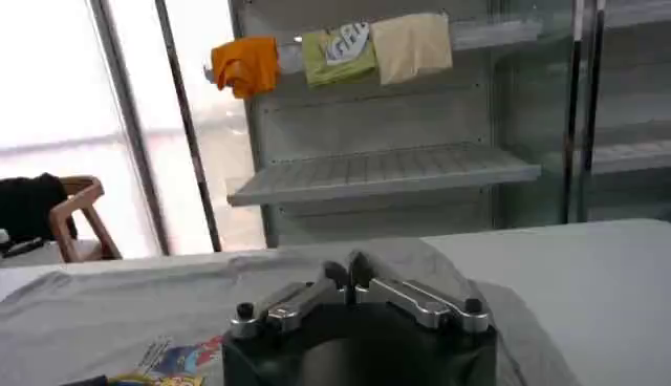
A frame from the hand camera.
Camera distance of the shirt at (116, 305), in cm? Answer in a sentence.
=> The shirt at (116, 305) sits 39.4 centimeters from the camera.
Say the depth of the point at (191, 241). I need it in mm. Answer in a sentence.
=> The point at (191, 241) is at a depth of 1822 millimeters.
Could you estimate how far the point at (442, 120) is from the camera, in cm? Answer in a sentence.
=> The distance from the camera to the point at (442, 120) is 127.7 centimeters.
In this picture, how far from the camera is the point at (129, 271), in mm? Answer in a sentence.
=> Looking through the camera, the point at (129, 271) is about 481 millimeters away.
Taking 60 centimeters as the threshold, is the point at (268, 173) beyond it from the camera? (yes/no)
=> Yes
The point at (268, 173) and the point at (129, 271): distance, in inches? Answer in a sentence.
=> The distance from the point at (268, 173) to the point at (129, 271) is 31.4 inches.
